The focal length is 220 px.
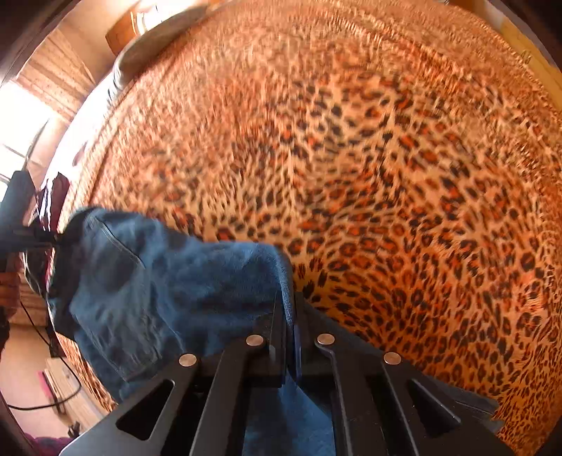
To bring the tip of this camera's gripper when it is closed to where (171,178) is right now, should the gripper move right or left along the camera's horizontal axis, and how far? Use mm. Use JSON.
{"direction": "left", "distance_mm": 130}

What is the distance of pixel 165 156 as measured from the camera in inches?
8.74

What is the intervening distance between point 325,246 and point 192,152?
0.177 m

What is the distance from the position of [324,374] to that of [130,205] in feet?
0.929

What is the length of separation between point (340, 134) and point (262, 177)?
0.081 metres

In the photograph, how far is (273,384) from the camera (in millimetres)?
68

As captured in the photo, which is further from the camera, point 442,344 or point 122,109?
point 122,109

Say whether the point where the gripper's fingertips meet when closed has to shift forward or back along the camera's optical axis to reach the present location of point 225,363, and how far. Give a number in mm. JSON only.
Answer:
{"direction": "back", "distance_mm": 63}

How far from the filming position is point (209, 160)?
0.663ft

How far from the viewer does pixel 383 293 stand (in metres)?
0.143

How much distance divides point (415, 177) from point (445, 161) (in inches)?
1.63

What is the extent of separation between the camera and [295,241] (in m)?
0.166

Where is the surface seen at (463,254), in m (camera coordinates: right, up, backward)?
(0.141, -0.012, -0.126)

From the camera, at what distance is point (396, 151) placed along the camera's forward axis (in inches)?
6.14

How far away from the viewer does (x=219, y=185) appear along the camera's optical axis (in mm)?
192

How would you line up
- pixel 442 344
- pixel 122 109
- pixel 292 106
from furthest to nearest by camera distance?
pixel 122 109, pixel 292 106, pixel 442 344

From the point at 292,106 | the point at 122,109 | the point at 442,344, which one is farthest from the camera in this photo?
the point at 122,109

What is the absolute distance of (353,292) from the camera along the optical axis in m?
0.148

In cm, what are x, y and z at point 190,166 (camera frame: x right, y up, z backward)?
(-10.2, 7.9, -20.7)

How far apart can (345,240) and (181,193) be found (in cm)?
16.7

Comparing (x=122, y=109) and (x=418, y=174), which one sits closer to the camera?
(x=418, y=174)

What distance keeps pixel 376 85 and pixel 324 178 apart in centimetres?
13.8

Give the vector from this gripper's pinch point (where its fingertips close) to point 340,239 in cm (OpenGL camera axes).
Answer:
(4.0, 3.6, -2.8)

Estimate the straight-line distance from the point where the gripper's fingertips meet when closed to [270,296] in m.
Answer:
0.011

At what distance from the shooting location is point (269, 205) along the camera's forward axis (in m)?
0.176

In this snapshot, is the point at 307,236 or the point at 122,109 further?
the point at 122,109

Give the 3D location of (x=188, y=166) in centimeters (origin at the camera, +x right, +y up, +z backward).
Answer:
(-10.6, 8.0, -20.8)
